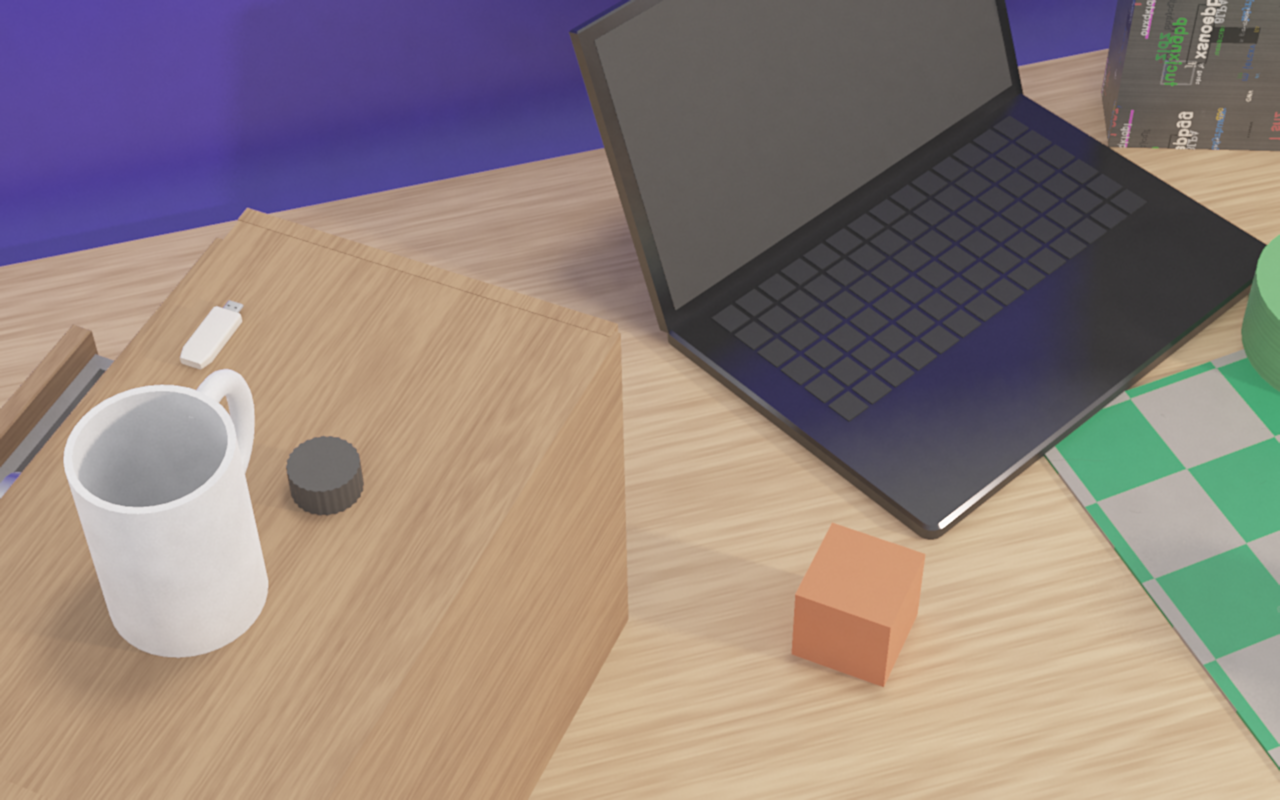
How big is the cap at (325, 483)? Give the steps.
True size: about 3.4 cm
Edge pixels: (318, 437), (331, 513)
Size in the image = sqrt((331 - 318)^2 + (513 - 437)^2) = 77 px
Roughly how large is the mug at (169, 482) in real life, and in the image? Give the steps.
True size: about 11.0 cm
Edge pixels: (148, 386), (206, 652)
Size in the image = sqrt((206 - 148)^2 + (652 - 386)^2) = 272 px
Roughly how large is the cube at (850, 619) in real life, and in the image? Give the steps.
True size: about 7.1 cm
Edge pixels: (833, 668), (879, 539)
Size in the image = sqrt((879 - 833)^2 + (668 - 539)^2) = 137 px
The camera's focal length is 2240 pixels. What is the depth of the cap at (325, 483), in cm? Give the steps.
Depth = focal length * true size / size in the image = 2240 * 3.4 / 77 = 98.9 cm
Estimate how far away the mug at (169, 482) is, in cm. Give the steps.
Depth = focal length * true size / size in the image = 2240 * 11.0 / 272 = 90.6 cm
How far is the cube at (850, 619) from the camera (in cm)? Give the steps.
Depth = focal length * true size / size in the image = 2240 * 7.1 / 137 = 116.1 cm
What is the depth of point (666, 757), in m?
1.122
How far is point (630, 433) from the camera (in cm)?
126.9
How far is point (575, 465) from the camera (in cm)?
101.7
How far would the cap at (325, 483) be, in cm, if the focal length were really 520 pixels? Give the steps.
Depth = focal length * true size / size in the image = 520 * 3.4 / 77 = 23.0 cm
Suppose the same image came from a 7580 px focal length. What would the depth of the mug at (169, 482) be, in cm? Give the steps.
Depth = focal length * true size / size in the image = 7580 * 11.0 / 272 = 306.5 cm
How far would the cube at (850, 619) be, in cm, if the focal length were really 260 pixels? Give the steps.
Depth = focal length * true size / size in the image = 260 * 7.1 / 137 = 13.5 cm
